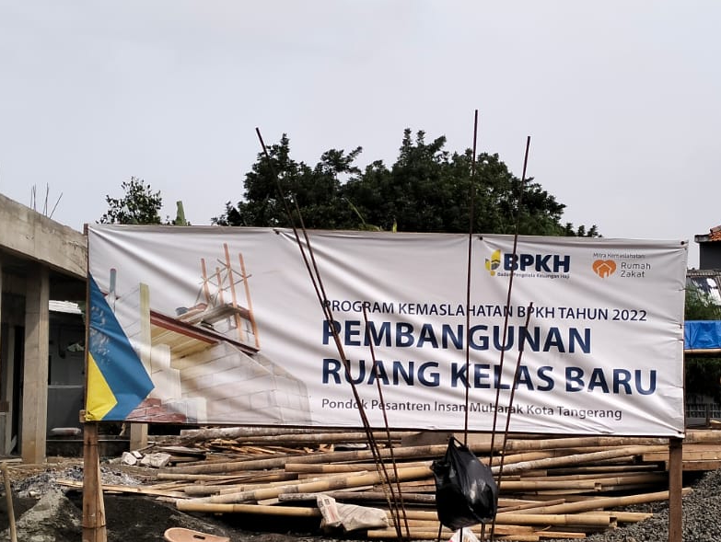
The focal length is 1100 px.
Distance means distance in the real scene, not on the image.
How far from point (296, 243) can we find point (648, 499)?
6933mm

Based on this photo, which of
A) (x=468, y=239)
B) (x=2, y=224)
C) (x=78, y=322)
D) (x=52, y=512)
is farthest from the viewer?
(x=78, y=322)

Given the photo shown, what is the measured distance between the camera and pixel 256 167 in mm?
37745

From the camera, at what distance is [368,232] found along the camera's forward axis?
7402 mm

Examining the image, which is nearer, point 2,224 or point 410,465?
point 410,465

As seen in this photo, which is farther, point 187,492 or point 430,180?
point 430,180

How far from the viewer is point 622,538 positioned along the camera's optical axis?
11.2 m

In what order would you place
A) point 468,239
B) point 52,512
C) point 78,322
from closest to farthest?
point 468,239
point 52,512
point 78,322

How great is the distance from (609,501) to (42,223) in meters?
13.8

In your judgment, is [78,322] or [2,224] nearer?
[2,224]

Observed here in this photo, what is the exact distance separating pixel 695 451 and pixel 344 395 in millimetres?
7086

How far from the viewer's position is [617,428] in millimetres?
7344

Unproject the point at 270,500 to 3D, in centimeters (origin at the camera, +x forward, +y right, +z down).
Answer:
(1281, -106, 270)

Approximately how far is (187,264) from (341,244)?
107cm

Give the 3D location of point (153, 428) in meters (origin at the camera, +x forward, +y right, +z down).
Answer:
(27.39, -5.14, 3.93)

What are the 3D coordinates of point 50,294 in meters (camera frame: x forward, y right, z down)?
(27.40, -7.55, 0.60)

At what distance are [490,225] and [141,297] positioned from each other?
2419 centimetres

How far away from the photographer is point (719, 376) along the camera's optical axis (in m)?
24.8

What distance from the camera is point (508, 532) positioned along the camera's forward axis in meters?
11.6

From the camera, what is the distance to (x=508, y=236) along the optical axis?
7.51 meters

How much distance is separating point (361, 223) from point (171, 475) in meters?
19.1

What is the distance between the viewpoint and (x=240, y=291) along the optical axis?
7633 mm

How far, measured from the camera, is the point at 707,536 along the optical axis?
10.9 m
